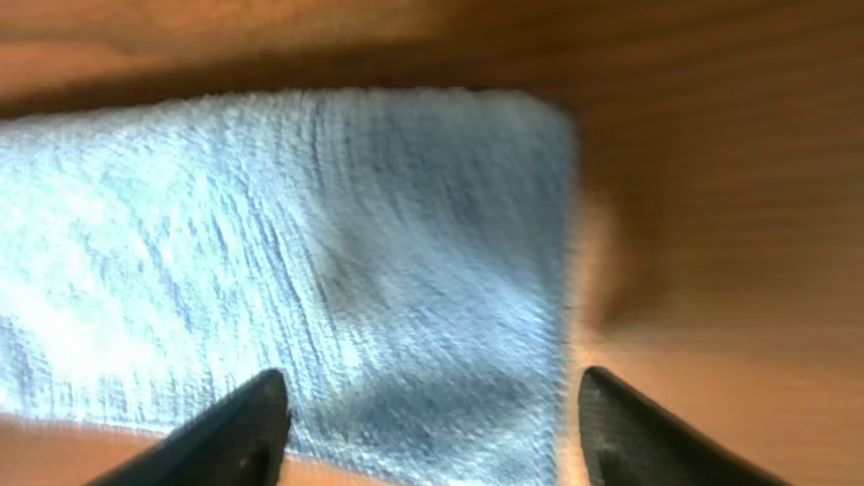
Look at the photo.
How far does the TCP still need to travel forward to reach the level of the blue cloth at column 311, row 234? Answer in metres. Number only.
0.02
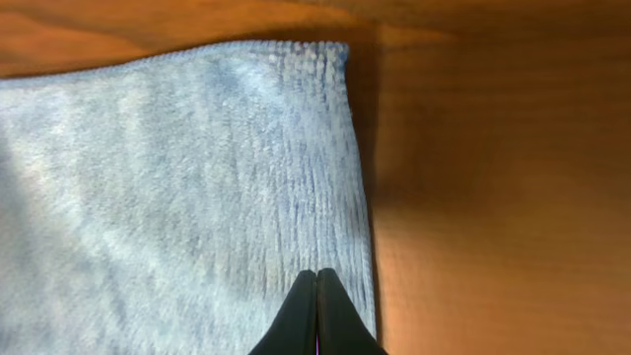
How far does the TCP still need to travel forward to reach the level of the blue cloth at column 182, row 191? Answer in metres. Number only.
0.04
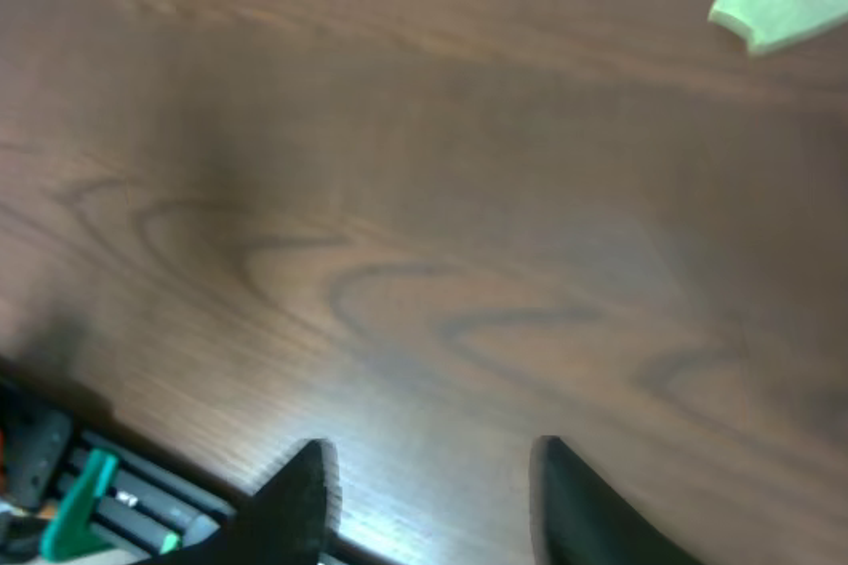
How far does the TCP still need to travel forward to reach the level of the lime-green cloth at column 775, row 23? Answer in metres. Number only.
0.34
